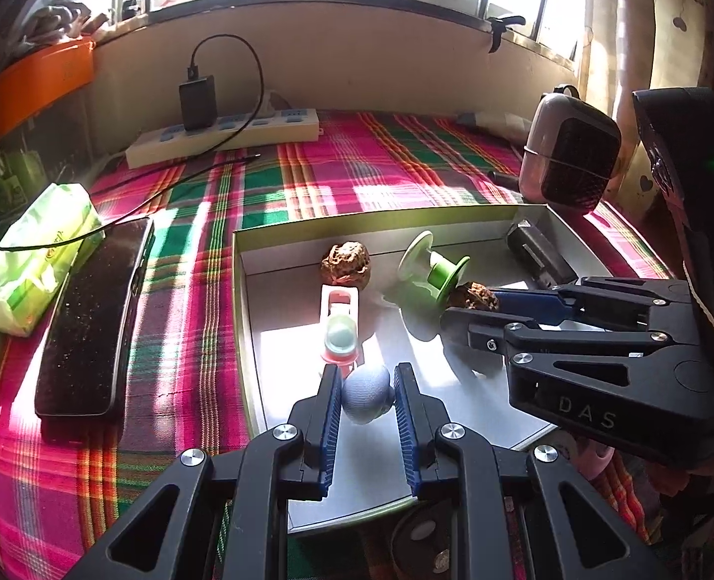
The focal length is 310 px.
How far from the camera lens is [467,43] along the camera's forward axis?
1.262 ft

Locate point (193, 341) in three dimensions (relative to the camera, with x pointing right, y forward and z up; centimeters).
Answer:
(-9.1, 15.1, -2.8)

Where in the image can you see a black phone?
[96,320]

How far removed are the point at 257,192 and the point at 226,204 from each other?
0.099ft

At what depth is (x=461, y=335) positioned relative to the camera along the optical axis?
14.8 cm

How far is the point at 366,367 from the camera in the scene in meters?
0.116

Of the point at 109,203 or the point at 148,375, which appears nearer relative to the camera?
the point at 148,375

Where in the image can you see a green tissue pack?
(35, 256)

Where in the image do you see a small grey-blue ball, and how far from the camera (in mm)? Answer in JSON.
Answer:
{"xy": [367, 394], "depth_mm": 108}

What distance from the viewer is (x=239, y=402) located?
0.132 meters

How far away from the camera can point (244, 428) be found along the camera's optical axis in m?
0.124

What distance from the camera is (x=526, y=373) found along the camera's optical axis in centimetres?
8.1

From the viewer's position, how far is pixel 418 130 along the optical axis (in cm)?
42.2

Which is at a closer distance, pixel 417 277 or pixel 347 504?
pixel 347 504

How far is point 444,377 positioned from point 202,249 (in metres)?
0.180

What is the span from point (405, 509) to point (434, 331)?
102mm

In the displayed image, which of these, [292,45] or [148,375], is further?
[292,45]

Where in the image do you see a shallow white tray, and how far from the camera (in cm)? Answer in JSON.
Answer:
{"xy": [302, 363], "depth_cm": 14.7}

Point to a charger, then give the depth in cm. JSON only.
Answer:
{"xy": [198, 103], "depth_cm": 28.8}

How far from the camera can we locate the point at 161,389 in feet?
0.424

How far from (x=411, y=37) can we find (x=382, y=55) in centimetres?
6.2

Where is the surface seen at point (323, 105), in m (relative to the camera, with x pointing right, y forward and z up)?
(-0.057, 0.437, 0.304)

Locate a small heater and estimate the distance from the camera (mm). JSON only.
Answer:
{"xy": [568, 153], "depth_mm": 235}
